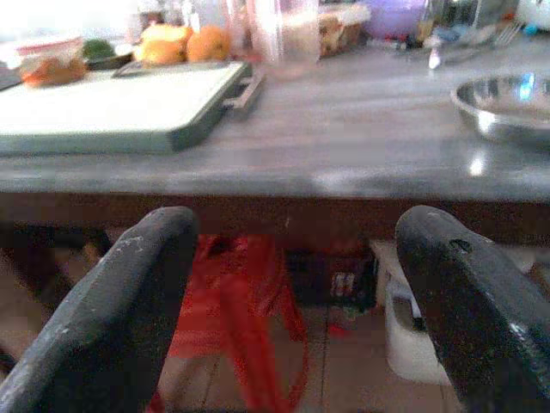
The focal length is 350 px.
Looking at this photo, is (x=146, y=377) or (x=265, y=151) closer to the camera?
(x=146, y=377)

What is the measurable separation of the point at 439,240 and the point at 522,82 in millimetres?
325

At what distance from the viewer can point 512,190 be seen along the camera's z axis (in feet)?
0.80

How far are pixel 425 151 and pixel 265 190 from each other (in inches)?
5.28

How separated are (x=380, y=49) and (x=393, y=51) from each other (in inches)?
1.07

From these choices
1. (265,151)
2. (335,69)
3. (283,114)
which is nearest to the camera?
(265,151)

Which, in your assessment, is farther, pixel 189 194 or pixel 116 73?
pixel 116 73

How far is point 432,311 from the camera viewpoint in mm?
81

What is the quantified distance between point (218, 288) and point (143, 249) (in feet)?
1.54

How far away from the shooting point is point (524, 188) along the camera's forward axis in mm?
242

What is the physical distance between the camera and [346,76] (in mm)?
488

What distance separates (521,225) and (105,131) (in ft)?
1.18

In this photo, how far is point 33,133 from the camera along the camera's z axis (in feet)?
1.12

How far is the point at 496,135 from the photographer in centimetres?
27.3

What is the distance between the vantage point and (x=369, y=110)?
1.209 ft

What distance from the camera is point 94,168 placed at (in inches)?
12.37

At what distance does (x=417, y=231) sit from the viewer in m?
0.09

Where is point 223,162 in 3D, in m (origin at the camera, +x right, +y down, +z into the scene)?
(-0.047, -0.037, 0.301)

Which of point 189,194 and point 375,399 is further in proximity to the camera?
point 375,399

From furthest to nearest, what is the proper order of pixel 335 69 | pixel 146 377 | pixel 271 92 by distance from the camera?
pixel 335 69 > pixel 271 92 > pixel 146 377

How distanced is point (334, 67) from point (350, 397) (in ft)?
2.38

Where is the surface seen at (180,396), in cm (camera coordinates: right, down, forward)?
(-23.8, 46.5, 84.8)

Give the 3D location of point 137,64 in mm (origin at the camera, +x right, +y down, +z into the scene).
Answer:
(-225, -225, 561)
